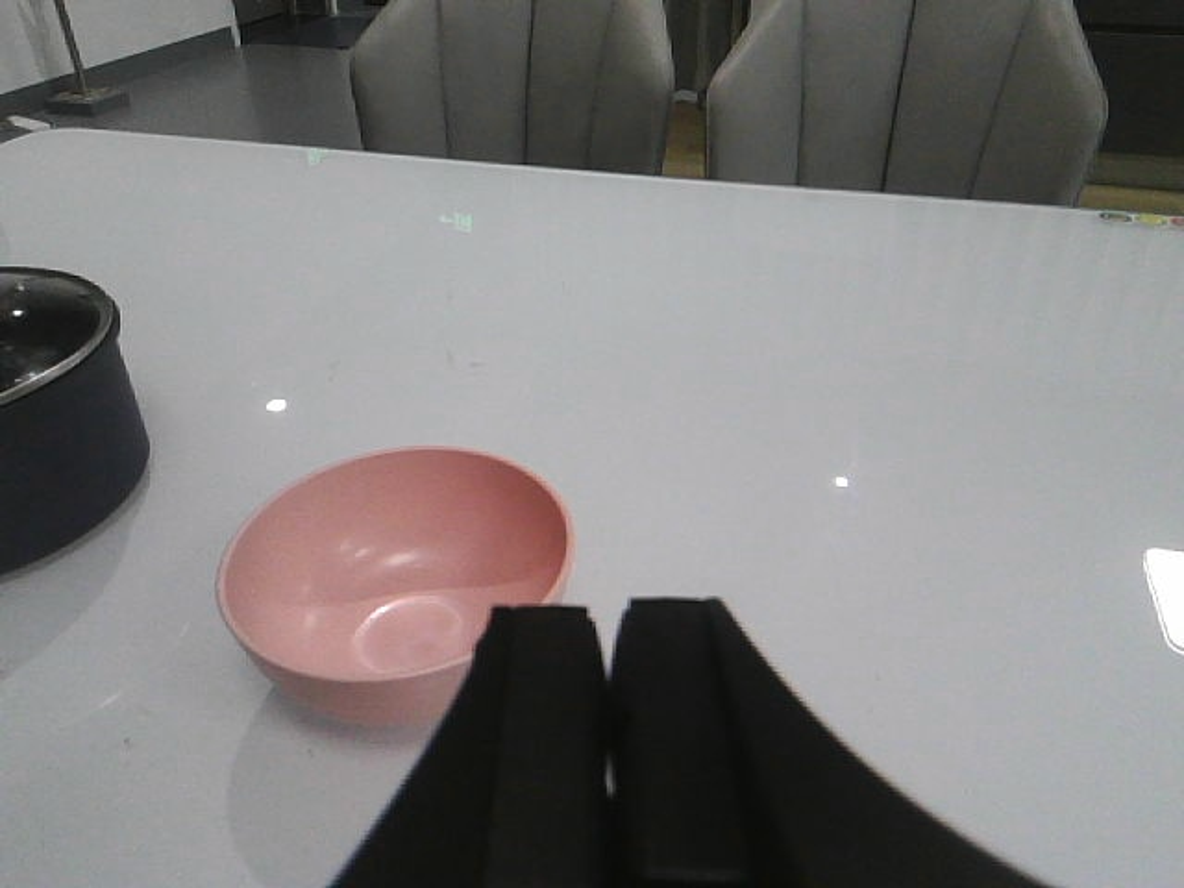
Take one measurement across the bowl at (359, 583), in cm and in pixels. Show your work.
Real size ≈ 13.4 cm
Edge pixels: (276, 683), (505, 461)
Size in pixels = √((505 - 276)² + (683 - 461)²) = 319 px
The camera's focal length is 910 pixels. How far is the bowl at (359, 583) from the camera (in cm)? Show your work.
Distance = focal length × real size / size in pixels = 910 × 13.4 / 319 = 38.2 cm
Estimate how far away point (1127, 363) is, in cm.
58.8
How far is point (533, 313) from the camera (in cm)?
65.5
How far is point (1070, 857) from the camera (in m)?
0.310
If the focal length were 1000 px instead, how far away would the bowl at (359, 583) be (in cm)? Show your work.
Distance = focal length × real size / size in pixels = 1000 × 13.4 / 319 = 42.0 cm
